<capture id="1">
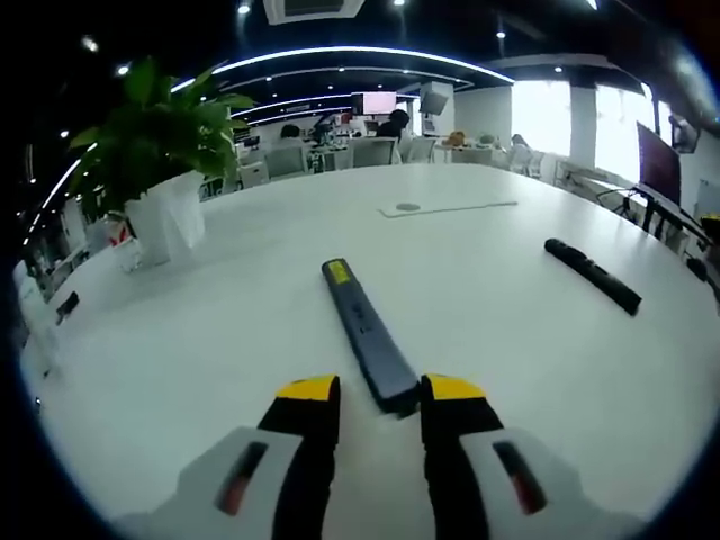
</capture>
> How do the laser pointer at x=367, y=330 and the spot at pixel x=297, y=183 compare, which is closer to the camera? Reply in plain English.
The laser pointer at x=367, y=330 is closer.
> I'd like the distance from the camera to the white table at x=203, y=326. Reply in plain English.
Somewhere near 16.3 centimeters.
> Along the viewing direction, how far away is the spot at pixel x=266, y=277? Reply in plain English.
22.5 centimeters.
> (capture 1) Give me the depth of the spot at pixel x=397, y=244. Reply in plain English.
Roughly 26.7 centimeters.
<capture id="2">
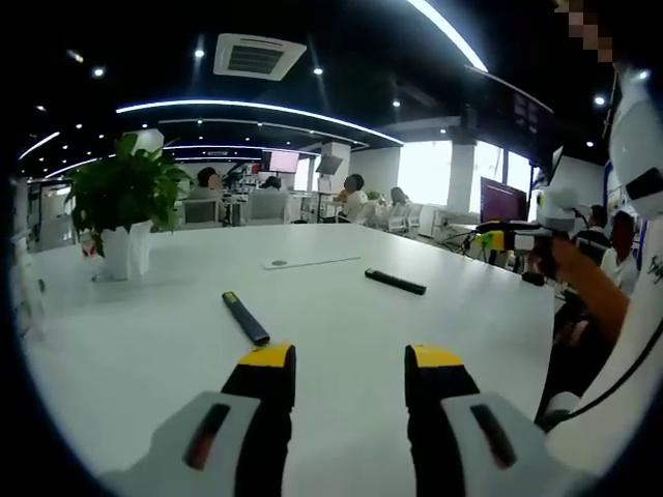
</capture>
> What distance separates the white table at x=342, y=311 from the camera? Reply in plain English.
Roughly 35.5 centimeters.
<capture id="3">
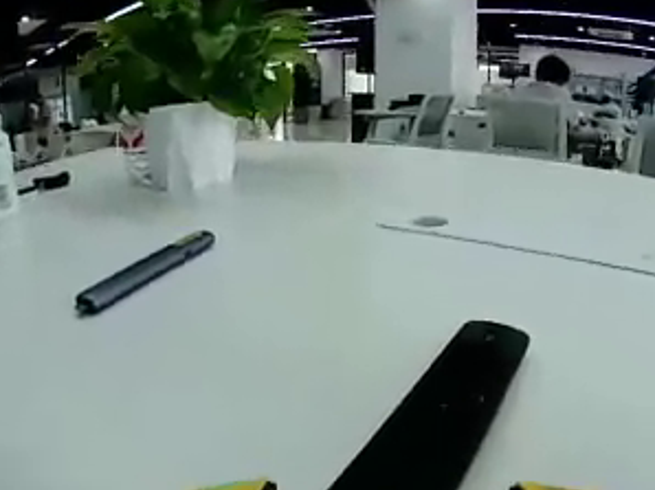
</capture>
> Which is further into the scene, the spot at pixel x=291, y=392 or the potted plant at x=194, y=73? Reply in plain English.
Farther: the potted plant at x=194, y=73
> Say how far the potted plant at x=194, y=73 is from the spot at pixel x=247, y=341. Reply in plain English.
Best guess: 42.9 centimeters.
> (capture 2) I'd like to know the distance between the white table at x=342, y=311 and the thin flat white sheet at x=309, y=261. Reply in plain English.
~25.4 centimeters
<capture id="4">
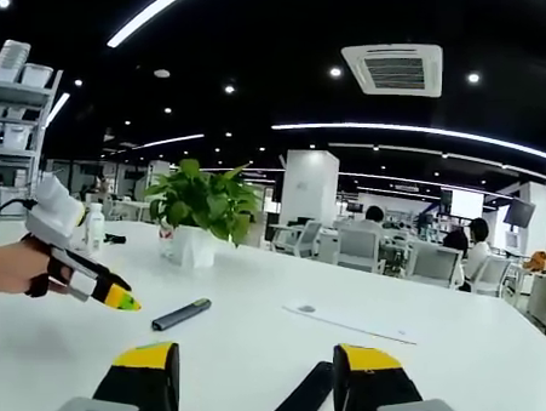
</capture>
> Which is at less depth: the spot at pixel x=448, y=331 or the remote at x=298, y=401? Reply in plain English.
That's the remote at x=298, y=401.
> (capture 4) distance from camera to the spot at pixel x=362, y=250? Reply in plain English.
I'd estimate 254.2 centimeters.
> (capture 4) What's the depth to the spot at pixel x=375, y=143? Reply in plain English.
That's 506.3 centimeters.
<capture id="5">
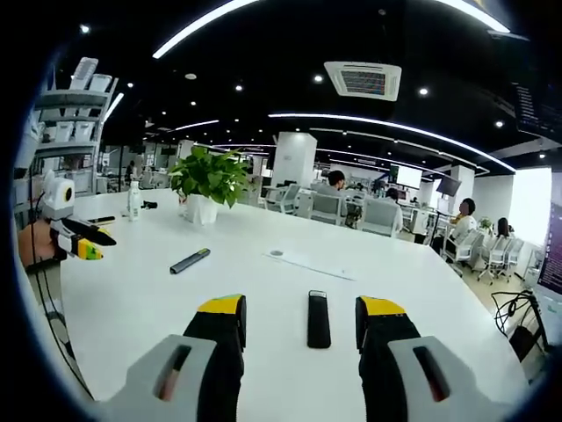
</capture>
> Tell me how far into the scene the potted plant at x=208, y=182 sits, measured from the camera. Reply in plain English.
The camera is 62.8 centimeters from the potted plant at x=208, y=182.
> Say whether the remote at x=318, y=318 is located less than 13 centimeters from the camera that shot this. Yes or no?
No.
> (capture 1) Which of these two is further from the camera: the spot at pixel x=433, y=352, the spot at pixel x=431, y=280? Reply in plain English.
I think the spot at pixel x=431, y=280.
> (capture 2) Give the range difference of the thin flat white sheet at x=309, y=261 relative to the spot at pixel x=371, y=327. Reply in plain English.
26.6 centimeters.
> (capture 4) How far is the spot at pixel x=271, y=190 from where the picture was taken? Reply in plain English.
That's 545.0 centimeters.
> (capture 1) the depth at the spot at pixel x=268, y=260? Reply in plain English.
It's roughly 25.5 centimeters from the lens.
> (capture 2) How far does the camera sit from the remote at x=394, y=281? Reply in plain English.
About 47.8 centimeters from the camera.
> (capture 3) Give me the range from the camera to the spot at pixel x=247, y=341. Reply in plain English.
It's 24.8 centimeters away.
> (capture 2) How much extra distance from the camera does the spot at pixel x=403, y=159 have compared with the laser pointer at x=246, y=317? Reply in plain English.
510.4 centimeters, approximately.
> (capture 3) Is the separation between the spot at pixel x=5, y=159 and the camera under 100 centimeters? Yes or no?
Yes.
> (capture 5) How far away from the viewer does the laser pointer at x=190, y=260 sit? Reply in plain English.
39.5 centimeters, roughly.
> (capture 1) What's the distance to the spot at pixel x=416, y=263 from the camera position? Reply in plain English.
23.0 centimeters or so.
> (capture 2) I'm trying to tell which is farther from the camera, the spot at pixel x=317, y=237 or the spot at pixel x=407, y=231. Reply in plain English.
The spot at pixel x=407, y=231 lies farther out.
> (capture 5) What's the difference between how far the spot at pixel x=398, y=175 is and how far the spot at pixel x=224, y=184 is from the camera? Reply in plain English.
Approximately 227.7 centimeters.
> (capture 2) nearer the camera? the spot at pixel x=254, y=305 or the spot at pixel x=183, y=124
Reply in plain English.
The spot at pixel x=254, y=305 sits closer.
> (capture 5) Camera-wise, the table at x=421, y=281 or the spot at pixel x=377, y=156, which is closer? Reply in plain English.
Should be the table at x=421, y=281.
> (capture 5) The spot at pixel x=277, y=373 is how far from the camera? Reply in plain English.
Depth: 17.3 centimeters.
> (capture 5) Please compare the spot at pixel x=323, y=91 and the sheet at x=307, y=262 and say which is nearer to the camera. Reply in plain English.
Should be the sheet at x=307, y=262.
